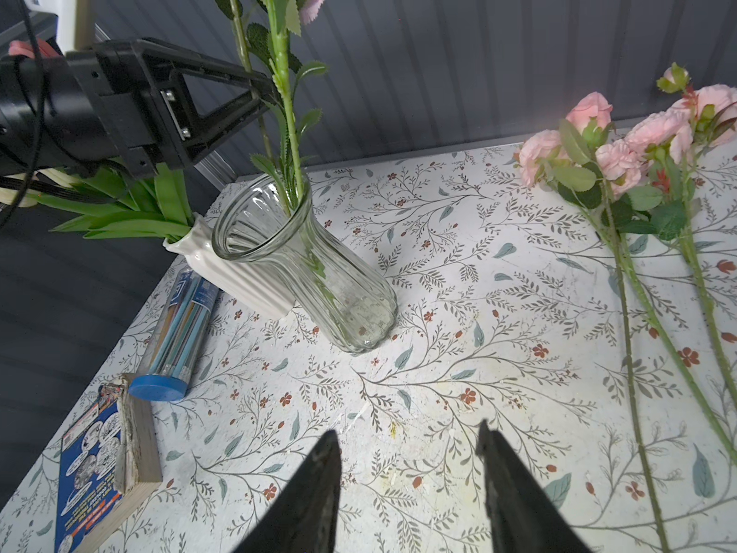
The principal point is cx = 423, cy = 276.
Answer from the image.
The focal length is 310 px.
> Tell me the x, y and z of the white vase as seen from the camera, in cm, with x right, y down, z forward.
(-22.7, 1.3, 42.4)
